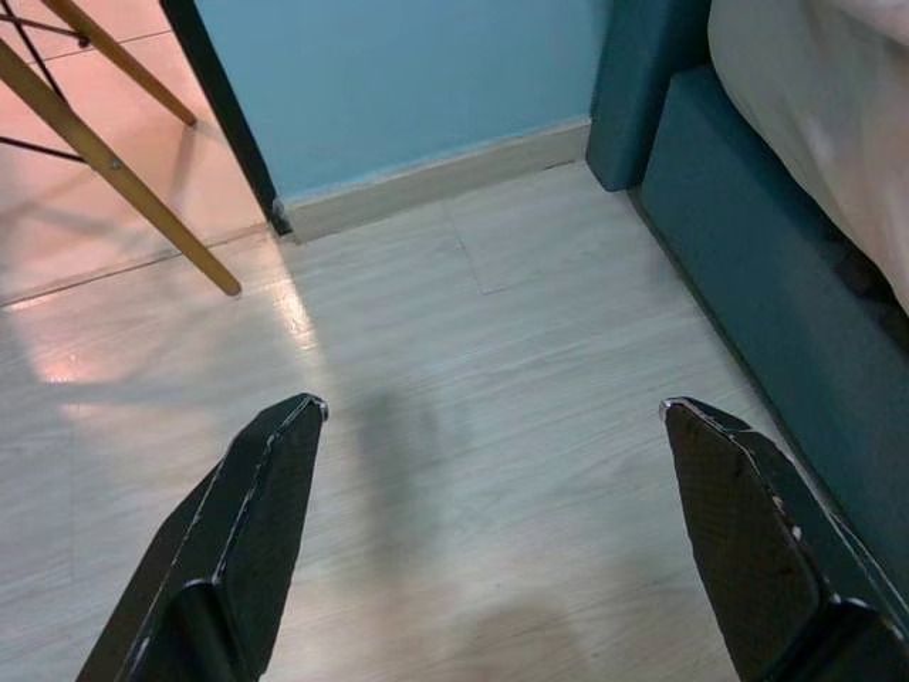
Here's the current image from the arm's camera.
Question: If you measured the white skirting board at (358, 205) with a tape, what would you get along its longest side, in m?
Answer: 0.420 meters

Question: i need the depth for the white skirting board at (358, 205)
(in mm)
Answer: 780 millimeters

